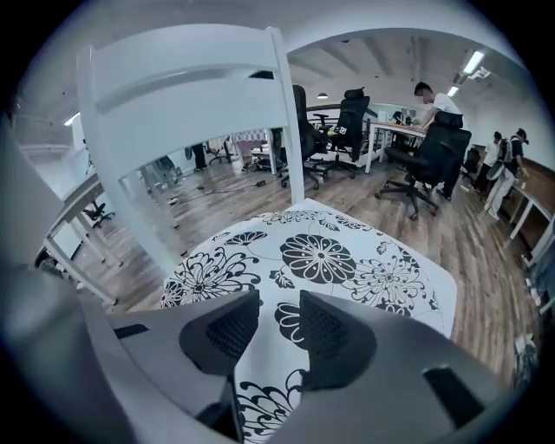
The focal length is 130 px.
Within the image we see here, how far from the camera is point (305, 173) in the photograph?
1.437 m

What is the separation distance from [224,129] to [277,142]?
4.020 ft

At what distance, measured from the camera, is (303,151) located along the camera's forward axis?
1.095m

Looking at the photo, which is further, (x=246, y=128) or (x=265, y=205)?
(x=265, y=205)

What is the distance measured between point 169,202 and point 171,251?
108.1cm

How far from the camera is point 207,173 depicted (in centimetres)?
245.4

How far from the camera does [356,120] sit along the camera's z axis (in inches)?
47.52

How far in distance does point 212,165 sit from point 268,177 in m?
2.346

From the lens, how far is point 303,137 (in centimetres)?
104.5

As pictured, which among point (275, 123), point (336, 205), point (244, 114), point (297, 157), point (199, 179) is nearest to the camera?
point (244, 114)

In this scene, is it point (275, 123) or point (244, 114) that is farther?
point (275, 123)

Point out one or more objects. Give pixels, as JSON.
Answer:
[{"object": "cushion", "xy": [330, 259]}]

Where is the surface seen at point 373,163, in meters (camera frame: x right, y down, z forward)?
(1.911, -1.232, 2.148)

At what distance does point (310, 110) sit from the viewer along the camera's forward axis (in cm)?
180.7

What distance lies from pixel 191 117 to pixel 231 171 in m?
2.484

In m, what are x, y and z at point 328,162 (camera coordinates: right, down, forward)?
(0.758, -0.950, 1.819)

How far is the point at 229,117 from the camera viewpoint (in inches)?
6.35

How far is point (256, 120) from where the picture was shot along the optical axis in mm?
187
